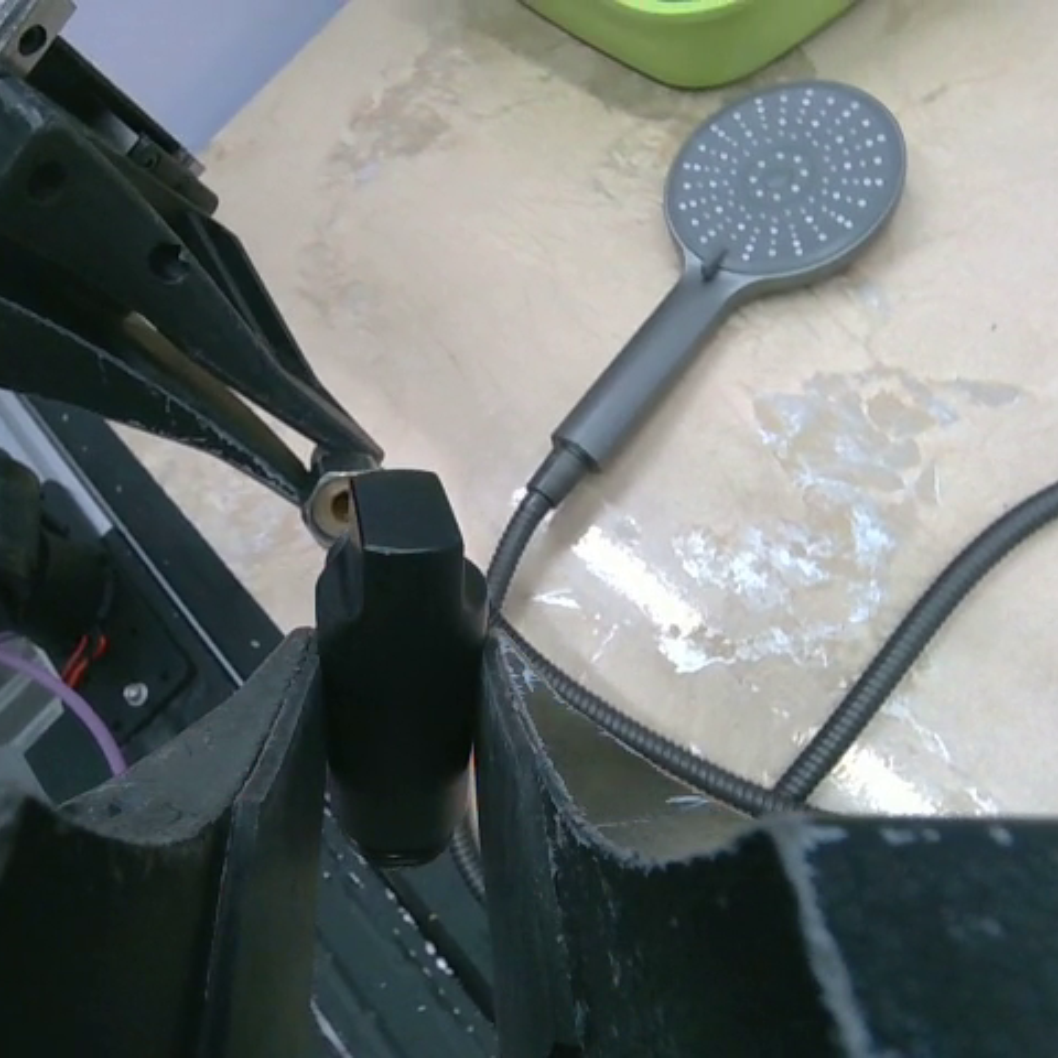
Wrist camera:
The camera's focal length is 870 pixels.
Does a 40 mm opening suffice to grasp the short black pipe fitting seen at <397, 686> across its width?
Yep
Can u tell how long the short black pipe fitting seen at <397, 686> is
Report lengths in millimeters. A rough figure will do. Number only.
63
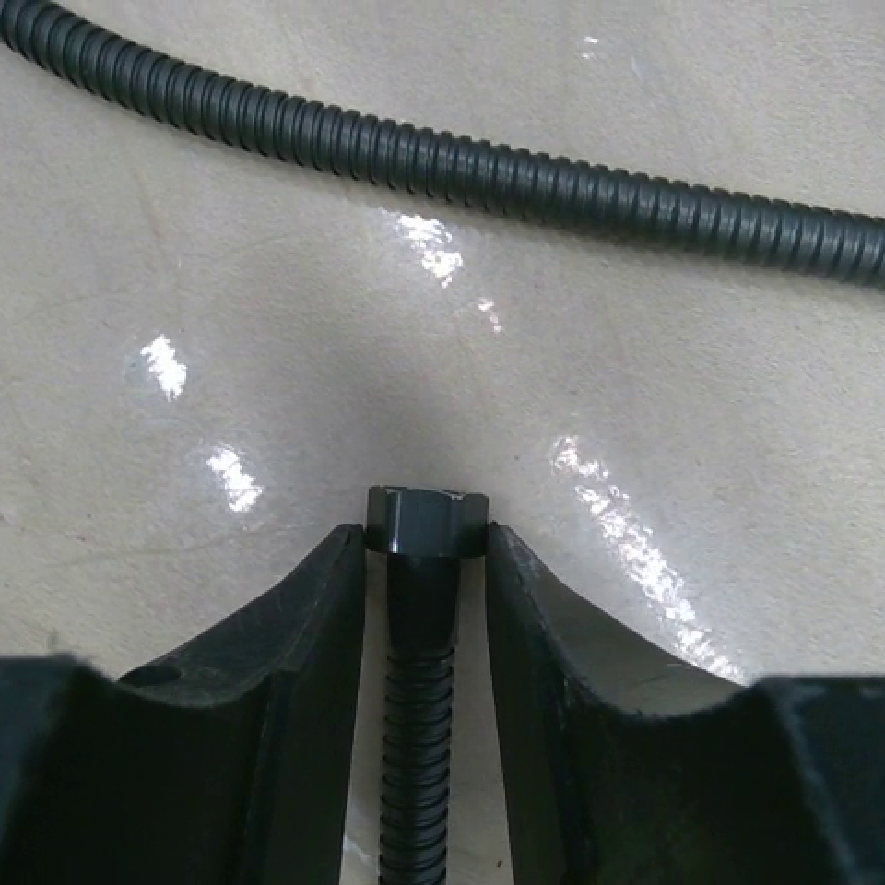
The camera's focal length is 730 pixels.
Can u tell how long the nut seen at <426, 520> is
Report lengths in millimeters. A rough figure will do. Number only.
23
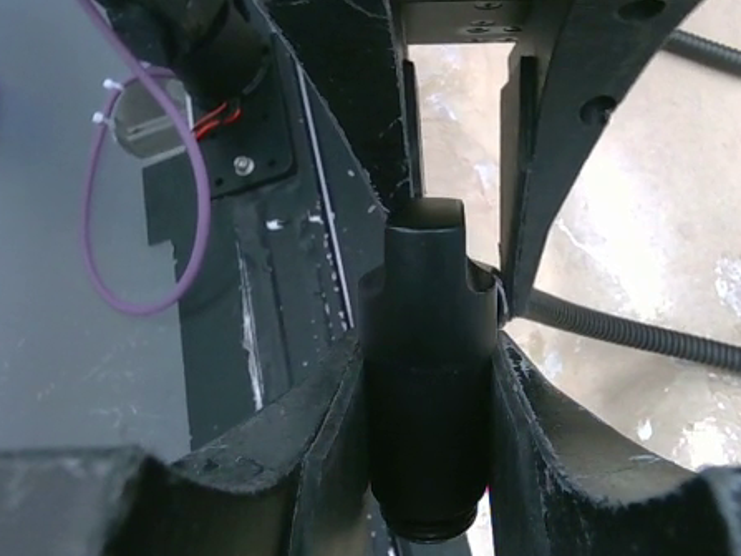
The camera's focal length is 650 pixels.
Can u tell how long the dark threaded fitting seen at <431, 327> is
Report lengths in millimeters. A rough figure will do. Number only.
65
